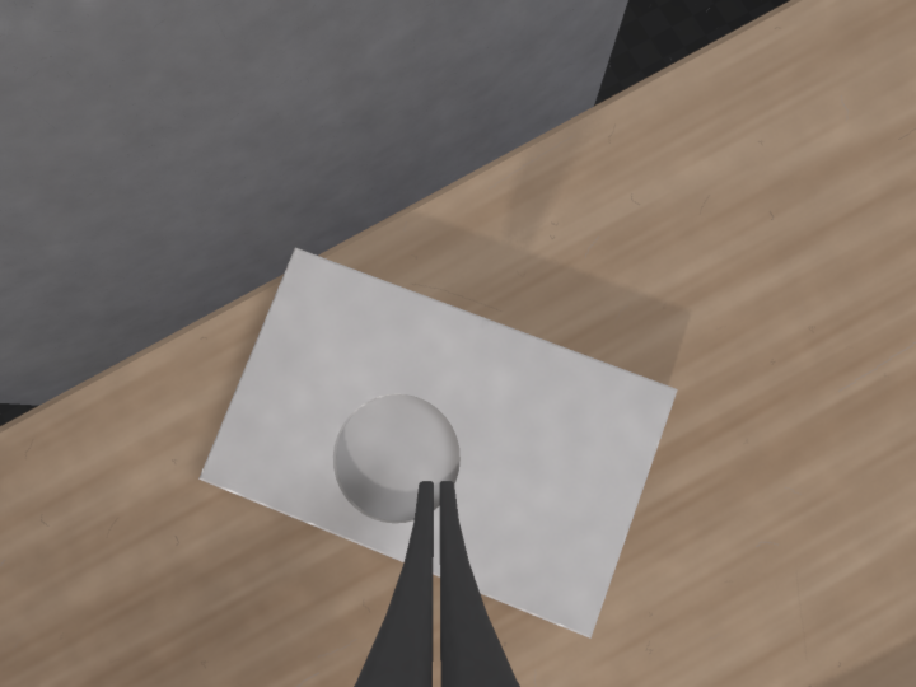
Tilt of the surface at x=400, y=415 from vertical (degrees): 90
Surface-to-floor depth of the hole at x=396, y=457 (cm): 0.4
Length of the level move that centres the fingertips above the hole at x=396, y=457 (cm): 1.1
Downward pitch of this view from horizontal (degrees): 82
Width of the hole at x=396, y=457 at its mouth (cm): 2.7
